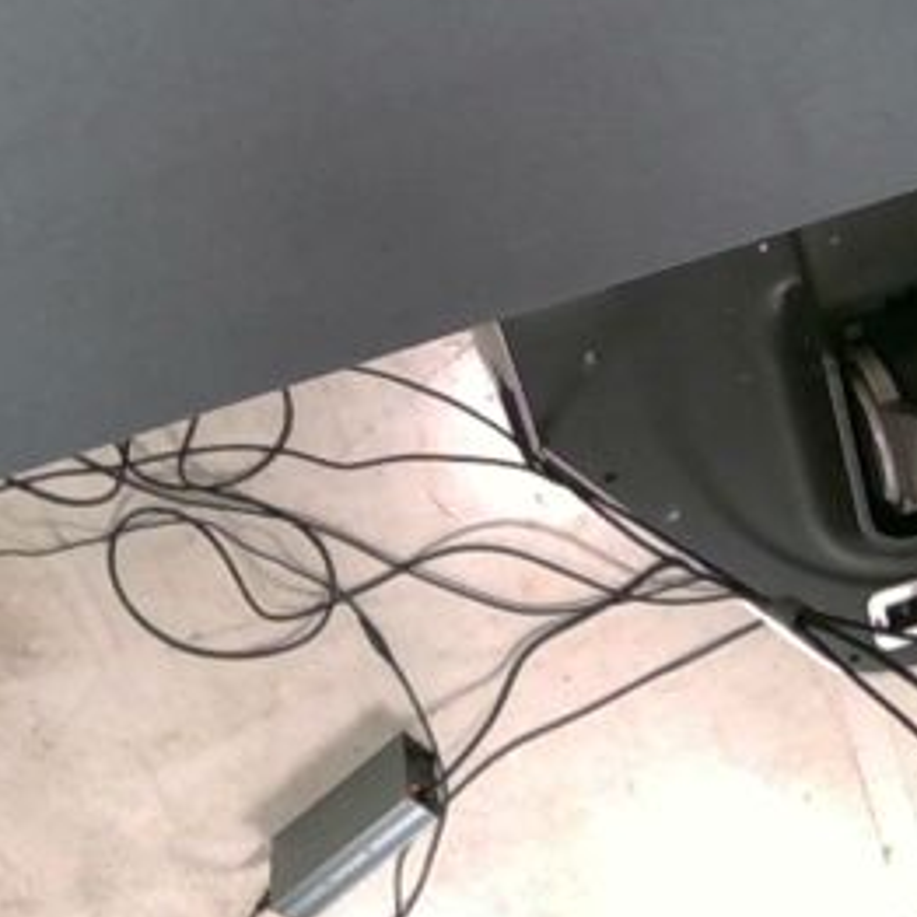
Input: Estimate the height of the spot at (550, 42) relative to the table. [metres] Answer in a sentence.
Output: Relative to the table, the height of the spot at (550, 42) is 0.000 m.
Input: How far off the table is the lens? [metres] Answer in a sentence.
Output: The camera is 0.281 m above the table.
